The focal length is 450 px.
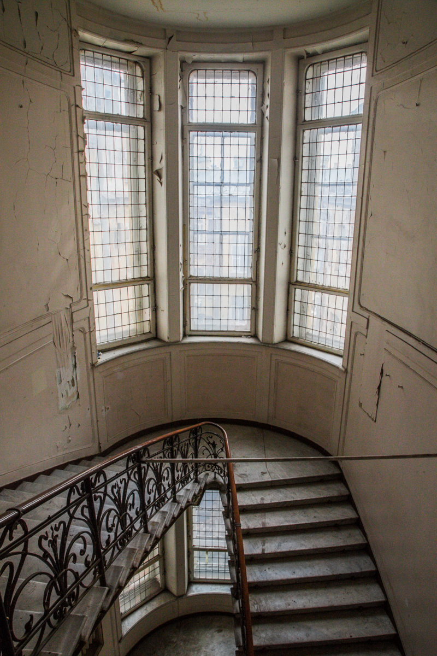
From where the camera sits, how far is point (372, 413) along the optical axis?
4727 mm

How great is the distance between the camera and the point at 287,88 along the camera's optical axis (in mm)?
5602

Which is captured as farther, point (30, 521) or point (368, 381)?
point (368, 381)

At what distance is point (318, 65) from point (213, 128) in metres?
1.49

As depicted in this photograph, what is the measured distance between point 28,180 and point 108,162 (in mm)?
1548

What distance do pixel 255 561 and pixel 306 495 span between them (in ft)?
3.33

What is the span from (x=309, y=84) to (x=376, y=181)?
1985mm

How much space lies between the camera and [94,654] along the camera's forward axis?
5.78 meters

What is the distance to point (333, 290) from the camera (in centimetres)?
580

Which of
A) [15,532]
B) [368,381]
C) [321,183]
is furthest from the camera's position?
[321,183]

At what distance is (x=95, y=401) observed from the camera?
5.68m

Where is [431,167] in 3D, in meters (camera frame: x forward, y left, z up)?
(3.50, -1.66, 1.25)

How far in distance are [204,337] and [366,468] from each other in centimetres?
287

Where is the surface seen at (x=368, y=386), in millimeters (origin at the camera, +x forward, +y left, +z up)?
(4855, -1620, -632)

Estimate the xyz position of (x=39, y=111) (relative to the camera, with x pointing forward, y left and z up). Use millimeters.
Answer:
(4289, 1701, 2054)

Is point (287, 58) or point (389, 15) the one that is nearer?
point (389, 15)

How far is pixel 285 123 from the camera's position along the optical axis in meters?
5.67

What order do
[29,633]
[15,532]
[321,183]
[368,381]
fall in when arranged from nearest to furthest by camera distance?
1. [29,633]
2. [15,532]
3. [368,381]
4. [321,183]

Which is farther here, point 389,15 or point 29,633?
point 389,15

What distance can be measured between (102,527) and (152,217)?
389 cm

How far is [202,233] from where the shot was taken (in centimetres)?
634

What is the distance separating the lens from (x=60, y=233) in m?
4.77

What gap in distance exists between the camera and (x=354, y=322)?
518 cm
